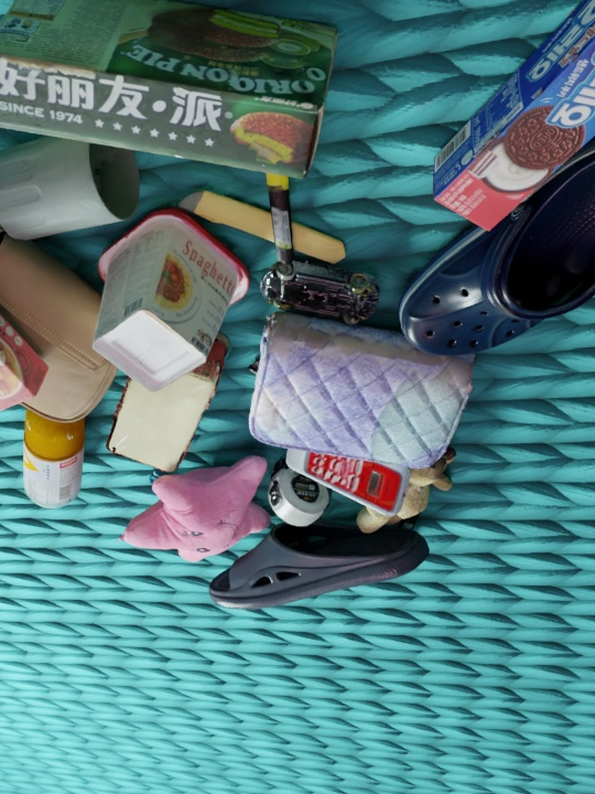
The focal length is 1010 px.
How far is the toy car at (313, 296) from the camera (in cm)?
90.0
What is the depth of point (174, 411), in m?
0.99
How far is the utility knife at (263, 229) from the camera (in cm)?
87.5
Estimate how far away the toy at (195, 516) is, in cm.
114.2
